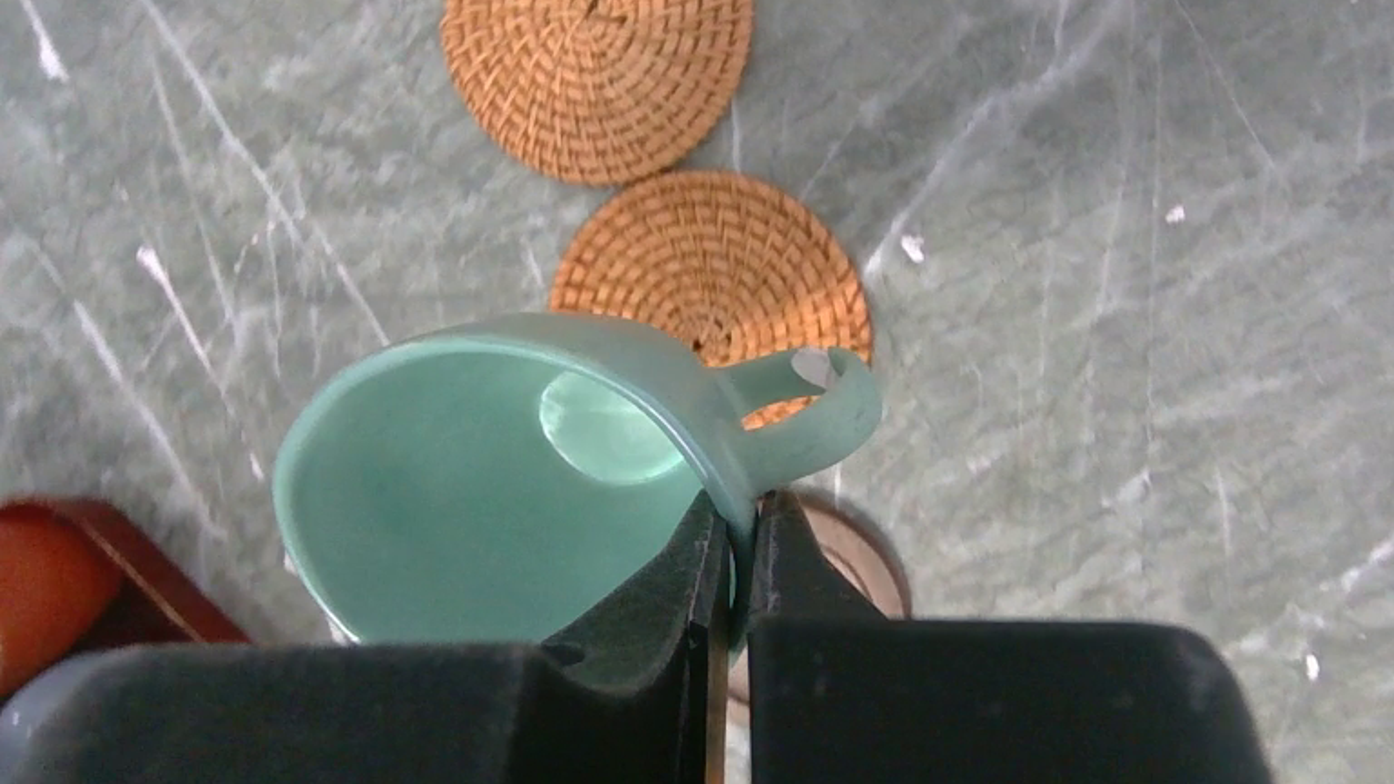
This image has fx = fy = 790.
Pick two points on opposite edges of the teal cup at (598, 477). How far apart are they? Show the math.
Physical size ~ 9.5 cm
Opposite edges: (274, 477), (801, 477)
Apparent size = 801 - 274 = 527 px
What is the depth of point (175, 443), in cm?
30.3
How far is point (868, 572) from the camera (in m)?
0.263
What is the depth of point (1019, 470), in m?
0.254
